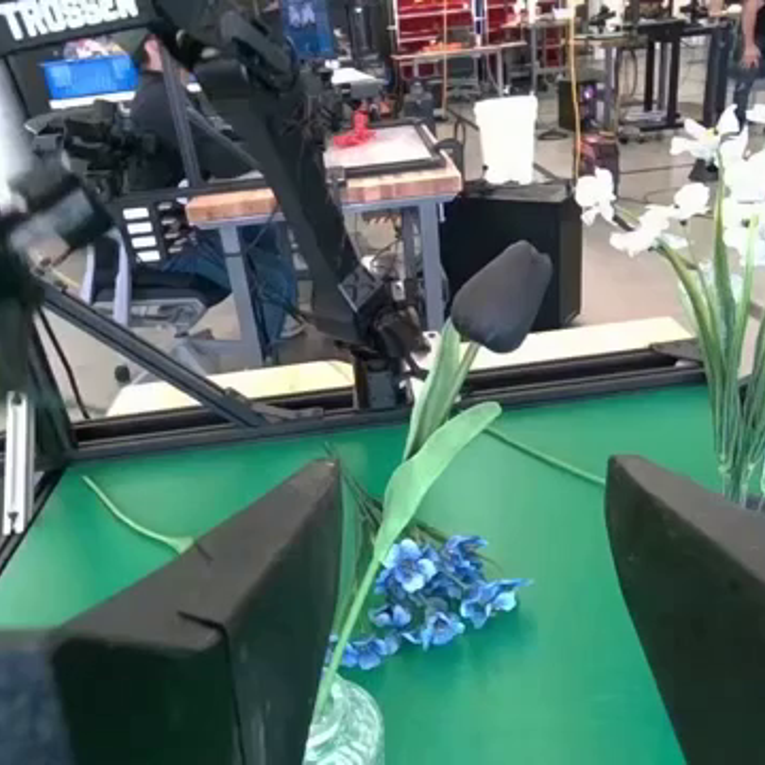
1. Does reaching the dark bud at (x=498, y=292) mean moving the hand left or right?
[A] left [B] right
B
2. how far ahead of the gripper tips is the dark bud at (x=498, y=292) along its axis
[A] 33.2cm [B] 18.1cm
B
